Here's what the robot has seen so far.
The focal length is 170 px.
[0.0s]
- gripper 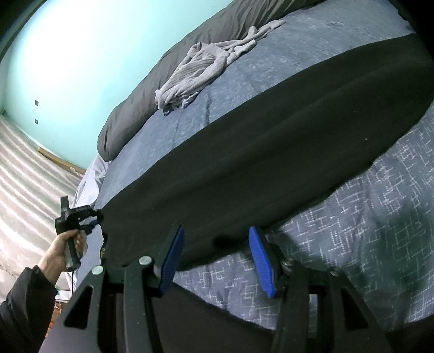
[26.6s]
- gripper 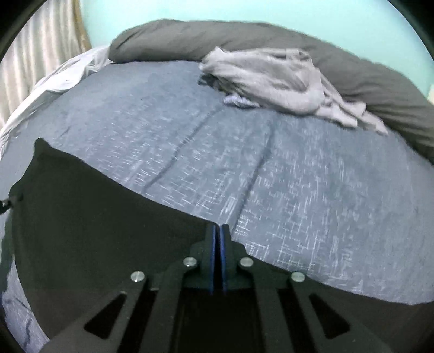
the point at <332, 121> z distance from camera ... 29.4 cm
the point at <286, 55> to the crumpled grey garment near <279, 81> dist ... 16.6 cm
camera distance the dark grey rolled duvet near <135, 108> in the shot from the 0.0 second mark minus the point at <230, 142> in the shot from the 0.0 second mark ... 54.7 cm
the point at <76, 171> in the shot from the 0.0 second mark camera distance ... 151.7 cm
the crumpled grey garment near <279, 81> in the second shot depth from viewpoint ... 29.0 cm
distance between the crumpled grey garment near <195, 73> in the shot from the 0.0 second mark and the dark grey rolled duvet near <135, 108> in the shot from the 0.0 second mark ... 47.3 cm
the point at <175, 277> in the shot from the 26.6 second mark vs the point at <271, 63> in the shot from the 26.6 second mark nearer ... the point at <175, 277> in the shot from the 26.6 second mark
